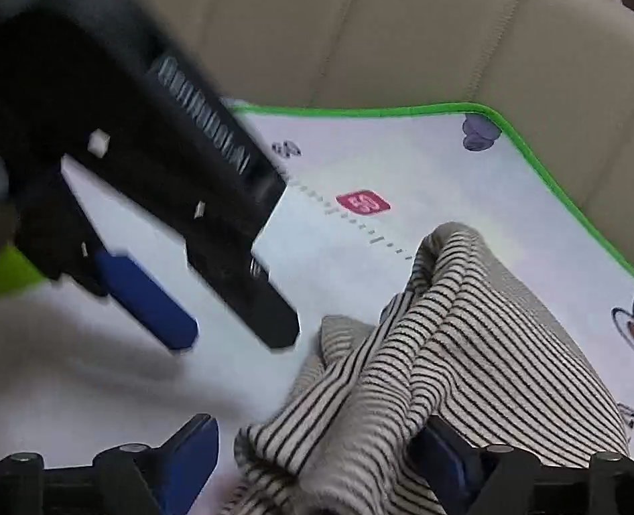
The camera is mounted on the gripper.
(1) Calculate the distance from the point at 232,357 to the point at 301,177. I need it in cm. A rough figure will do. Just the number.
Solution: 25
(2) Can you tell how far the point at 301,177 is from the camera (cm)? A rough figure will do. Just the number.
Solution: 47
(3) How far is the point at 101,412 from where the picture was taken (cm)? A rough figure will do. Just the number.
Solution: 20
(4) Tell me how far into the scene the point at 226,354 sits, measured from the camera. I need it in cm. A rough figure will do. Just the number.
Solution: 26
